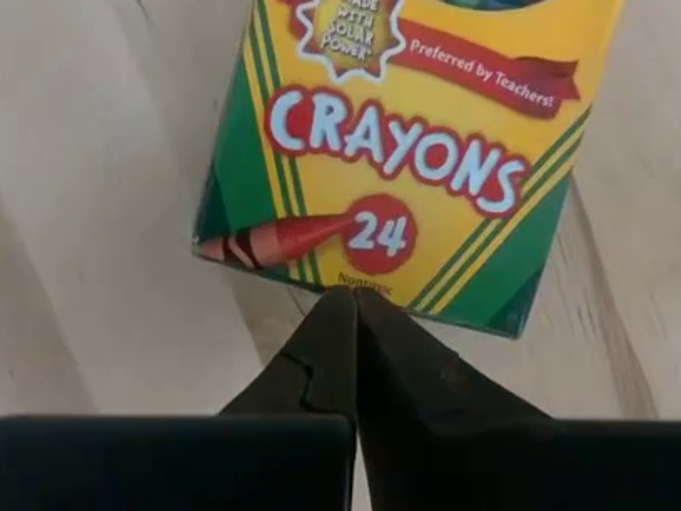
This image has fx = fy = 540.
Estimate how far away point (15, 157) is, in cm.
12.4
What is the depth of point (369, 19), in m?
0.104
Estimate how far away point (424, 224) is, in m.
0.109
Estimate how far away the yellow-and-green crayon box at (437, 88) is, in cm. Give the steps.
True span: about 7.0 cm
Edge pixels: (244, 38), (584, 127)
Span in pixels = sqrt((584 - 244)^2 + (127 - 38)^2) = 351 px
Depth = focal length * true span / span in pixels = 540 * 7.0 / 351 = 10.8 cm
